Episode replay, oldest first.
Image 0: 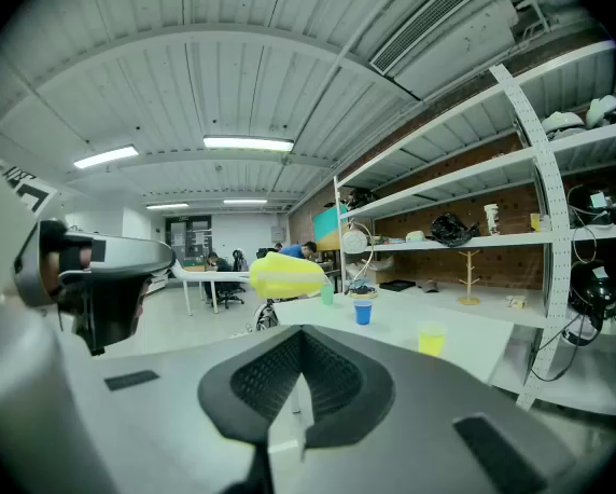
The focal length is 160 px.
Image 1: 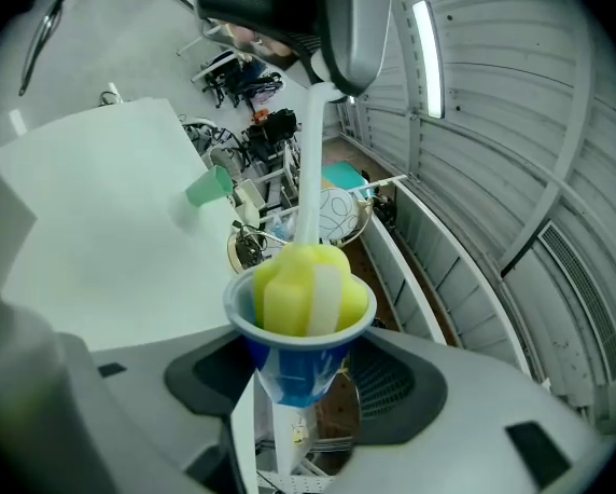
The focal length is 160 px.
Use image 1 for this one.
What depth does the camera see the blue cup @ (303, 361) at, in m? 0.06 metres or so.
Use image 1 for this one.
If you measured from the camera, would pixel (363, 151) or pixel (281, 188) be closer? The nearer one is pixel (281, 188).
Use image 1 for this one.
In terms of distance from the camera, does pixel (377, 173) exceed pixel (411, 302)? Yep.
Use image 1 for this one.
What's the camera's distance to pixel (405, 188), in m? Depth: 1.39 metres.
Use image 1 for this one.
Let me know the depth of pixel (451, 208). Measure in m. Estimated at 1.92 metres.
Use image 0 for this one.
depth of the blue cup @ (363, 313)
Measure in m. The camera is 0.52 metres from the blue cup @ (363, 313).
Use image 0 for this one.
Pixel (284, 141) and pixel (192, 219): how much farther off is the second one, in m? Just about 2.91 metres.
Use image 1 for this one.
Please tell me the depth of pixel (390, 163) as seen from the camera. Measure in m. The camera is 2.80 metres from pixel (390, 163).
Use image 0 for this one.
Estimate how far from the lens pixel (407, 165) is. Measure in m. It's about 1.53 metres away.
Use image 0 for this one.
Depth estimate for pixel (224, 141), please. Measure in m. 1.76 metres, roughly.
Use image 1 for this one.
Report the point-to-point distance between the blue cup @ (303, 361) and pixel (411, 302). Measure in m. About 1.18 metres, straight-line.
